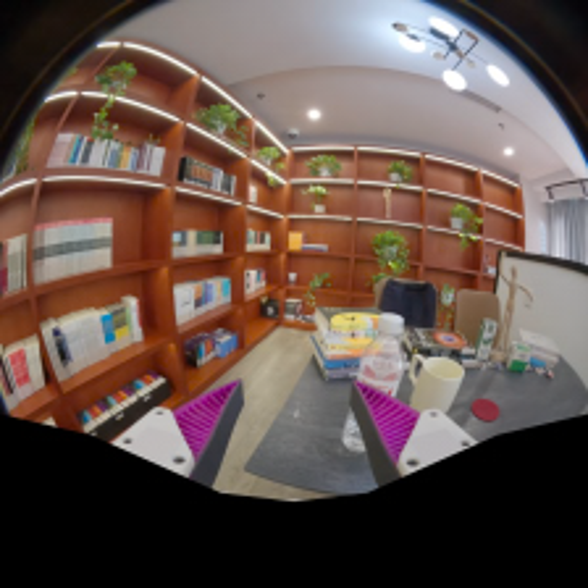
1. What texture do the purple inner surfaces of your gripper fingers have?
Ridged, with parallel ribs.
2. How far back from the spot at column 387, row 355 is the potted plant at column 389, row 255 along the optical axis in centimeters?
199.7 cm
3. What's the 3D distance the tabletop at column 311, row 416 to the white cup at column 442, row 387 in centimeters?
23.9 cm
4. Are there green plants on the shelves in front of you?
Yes, there are several.
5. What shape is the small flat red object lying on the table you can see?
Round, like a disc.
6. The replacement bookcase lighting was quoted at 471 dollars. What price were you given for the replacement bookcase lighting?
The replacement bookcase lighting was quoted at 471 dollars.
